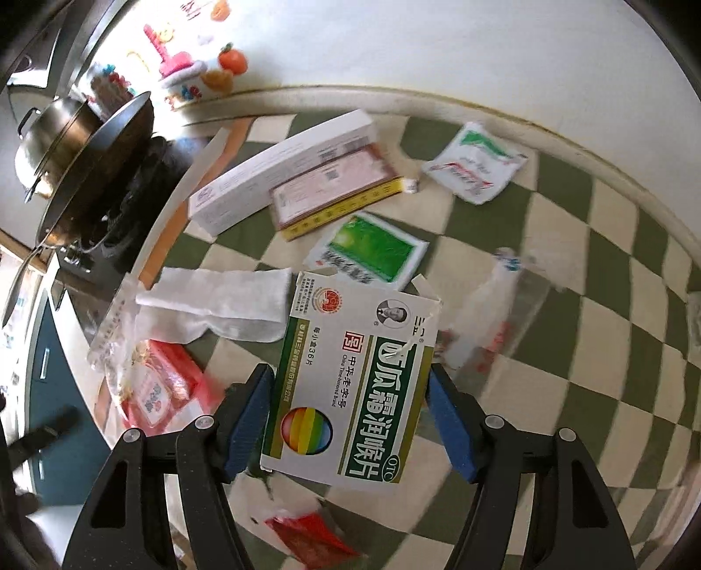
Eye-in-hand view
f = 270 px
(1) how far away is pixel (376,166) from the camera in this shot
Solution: Estimated at 23.9 cm.
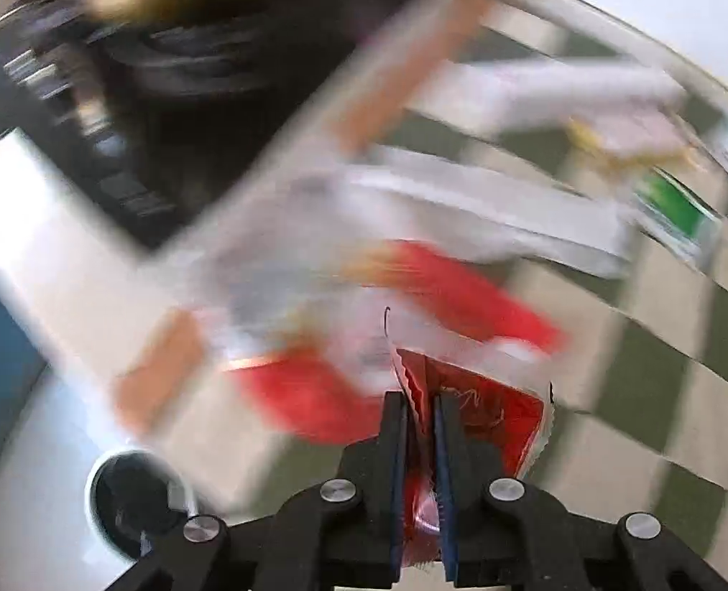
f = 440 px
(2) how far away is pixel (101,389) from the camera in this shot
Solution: Estimated at 26.6 cm.
